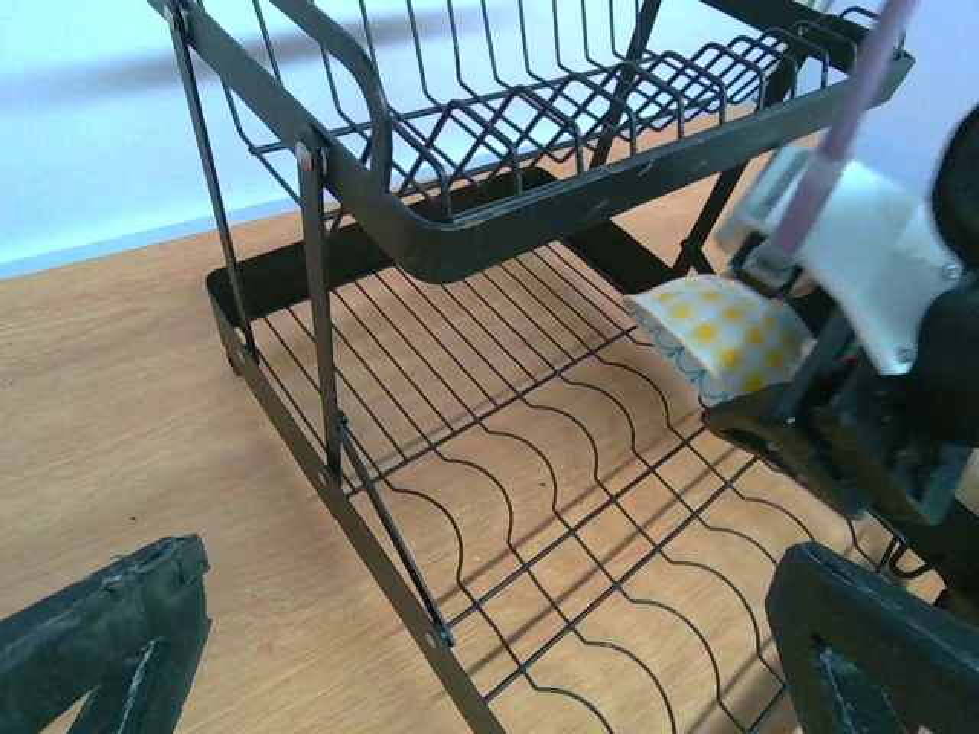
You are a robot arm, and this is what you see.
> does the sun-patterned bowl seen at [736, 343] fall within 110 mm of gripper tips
no
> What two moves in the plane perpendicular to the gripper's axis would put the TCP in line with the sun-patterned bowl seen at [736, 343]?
right by 114 mm, down by 42 mm
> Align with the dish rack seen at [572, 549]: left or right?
right
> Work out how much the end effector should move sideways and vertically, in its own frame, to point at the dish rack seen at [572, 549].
right by 49 mm, down by 186 mm
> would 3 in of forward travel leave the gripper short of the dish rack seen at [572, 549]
yes
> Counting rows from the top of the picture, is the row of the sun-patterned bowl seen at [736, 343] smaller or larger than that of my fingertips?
smaller
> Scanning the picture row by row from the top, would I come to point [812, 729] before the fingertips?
no
